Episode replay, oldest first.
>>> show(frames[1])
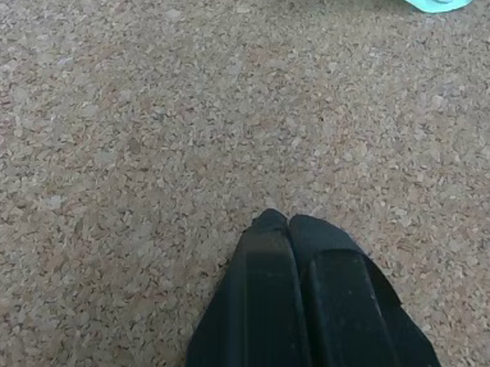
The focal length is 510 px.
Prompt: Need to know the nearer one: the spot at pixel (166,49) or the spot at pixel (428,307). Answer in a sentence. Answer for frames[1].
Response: The closer one is the spot at pixel (428,307).

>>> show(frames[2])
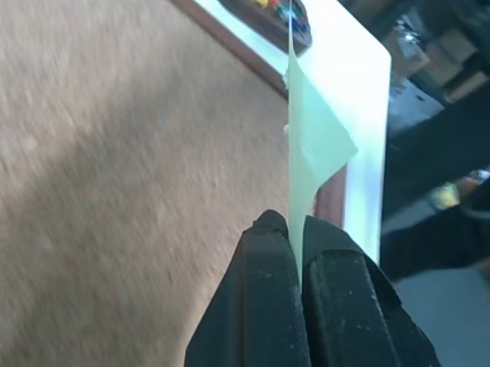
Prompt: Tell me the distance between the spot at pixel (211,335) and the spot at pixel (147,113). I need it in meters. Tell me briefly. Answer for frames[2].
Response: Close to 0.166 meters.

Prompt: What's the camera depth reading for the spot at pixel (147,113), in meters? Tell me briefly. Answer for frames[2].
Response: 0.218 meters.

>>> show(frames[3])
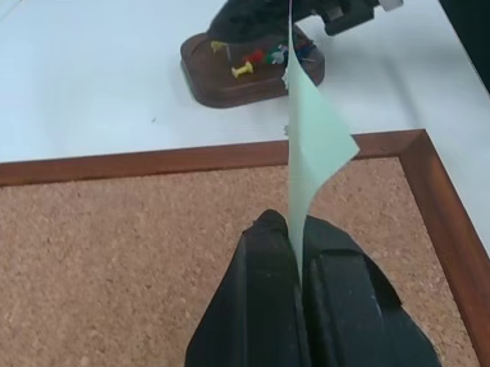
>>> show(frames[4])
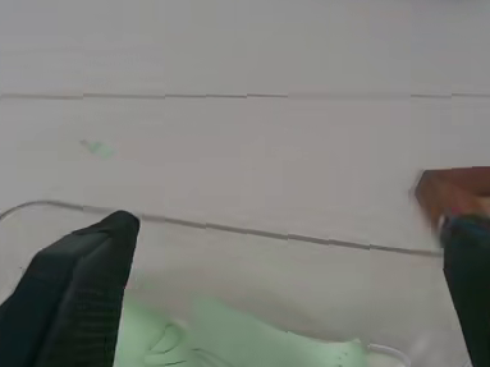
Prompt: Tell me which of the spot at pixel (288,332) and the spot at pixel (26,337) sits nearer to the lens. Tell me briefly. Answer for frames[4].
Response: The spot at pixel (26,337), it seems.

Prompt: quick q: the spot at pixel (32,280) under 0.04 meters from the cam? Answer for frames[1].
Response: No

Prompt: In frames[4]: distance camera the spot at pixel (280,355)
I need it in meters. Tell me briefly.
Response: Roughly 0.179 meters from the viewpoint.

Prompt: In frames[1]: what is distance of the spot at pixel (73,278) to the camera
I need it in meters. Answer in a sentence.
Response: The depth is 0.098 meters.

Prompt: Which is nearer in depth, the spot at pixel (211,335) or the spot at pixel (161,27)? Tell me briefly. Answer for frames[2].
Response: The spot at pixel (211,335), it seems.

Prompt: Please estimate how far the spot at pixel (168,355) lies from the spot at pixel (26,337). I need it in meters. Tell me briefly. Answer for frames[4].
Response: Somewhere around 0.110 meters.

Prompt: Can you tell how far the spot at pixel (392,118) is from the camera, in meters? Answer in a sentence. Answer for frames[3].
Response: It's roughly 0.292 meters from the lens.

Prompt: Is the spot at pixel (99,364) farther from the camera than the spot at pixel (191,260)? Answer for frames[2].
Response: No

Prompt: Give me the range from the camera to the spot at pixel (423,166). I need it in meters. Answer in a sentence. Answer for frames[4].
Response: I'd estimate 0.270 meters.

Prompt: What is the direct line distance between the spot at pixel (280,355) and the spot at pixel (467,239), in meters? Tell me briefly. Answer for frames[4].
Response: approx 0.109 meters

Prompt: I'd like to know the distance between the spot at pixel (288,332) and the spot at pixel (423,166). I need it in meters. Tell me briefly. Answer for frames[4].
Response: Around 0.131 meters.

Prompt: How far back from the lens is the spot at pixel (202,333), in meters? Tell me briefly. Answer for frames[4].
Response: About 0.173 meters from the camera.

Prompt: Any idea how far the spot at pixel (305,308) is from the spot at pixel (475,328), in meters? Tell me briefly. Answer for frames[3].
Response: Roughly 0.128 meters in a straight line.

